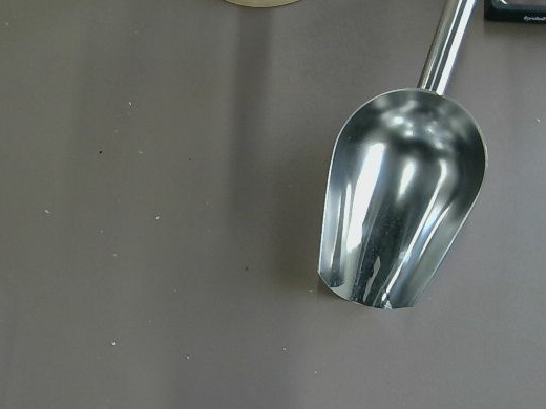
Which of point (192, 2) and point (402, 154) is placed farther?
point (192, 2)

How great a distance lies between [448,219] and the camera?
31.6 centimetres

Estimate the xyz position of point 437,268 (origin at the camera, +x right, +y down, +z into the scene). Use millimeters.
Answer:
(109, 43, 318)

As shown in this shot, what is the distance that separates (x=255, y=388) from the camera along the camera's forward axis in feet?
1.105

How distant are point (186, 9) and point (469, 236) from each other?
0.273 meters

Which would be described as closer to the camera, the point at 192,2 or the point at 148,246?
the point at 148,246

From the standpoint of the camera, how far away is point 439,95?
302mm

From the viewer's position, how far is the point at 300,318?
0.340 metres

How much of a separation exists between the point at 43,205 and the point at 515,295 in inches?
13.70

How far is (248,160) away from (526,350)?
234 mm

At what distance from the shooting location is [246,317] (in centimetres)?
34.4

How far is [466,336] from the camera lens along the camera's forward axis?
326 mm

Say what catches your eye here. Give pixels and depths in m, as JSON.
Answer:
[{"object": "metal scoop", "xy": [404, 209], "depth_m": 0.320}]

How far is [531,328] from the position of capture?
0.322 m

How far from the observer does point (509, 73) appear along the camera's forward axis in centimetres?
34.8

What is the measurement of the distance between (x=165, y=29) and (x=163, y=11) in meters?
0.016

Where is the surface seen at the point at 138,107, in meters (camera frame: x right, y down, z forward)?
(-0.103, -0.074, 0.376)

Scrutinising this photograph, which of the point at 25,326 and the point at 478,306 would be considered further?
the point at 25,326
